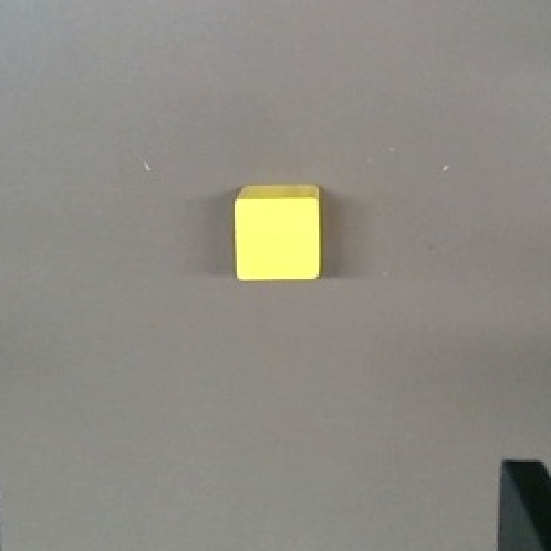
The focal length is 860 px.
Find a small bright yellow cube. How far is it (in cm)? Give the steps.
Position in the image: (277, 233)
Endpoints: (232, 234), (321, 231)
Apparent size = √((321 - 232)² + (234 - 231)²) = 89 px
True size ≈ 5.3 cm
Depth = focal length · true size / apparent size = 860 · 5.3 / 89 = 51.2 cm
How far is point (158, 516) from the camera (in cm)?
59.7
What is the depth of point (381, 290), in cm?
56.5
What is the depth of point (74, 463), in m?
0.59
